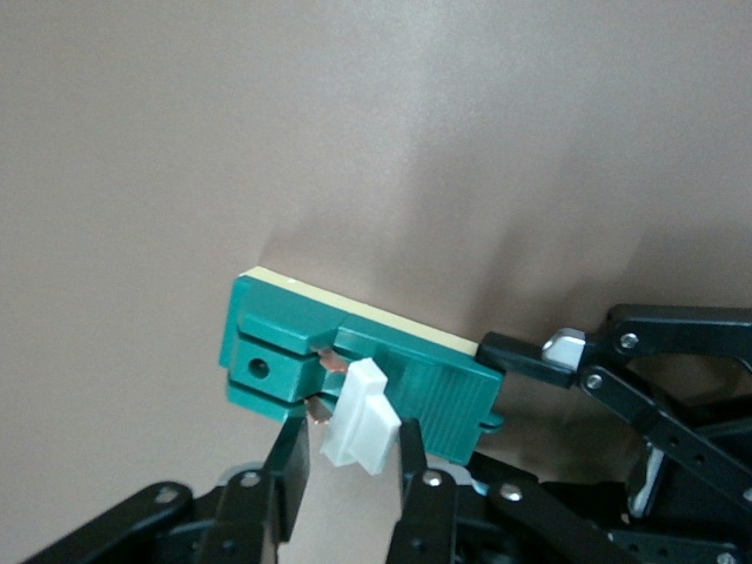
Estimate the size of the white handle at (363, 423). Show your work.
Physical size ~ 3.6 cm
Opposite edges: (350, 463), (382, 372)
Apparent size = sqrt((382 - 350)**2 + (463 - 372)**2) = 96 px
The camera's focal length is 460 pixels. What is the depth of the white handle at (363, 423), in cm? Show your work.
Depth = focal length * physical size / apparent size = 460 * 3.6 / 96 = 17.2 cm
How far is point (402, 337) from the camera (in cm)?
18.3
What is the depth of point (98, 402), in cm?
25.3
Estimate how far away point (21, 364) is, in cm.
25.9
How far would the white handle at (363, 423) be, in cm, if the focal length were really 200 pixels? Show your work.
Depth = focal length * physical size / apparent size = 200 * 3.6 / 96 = 7.5 cm
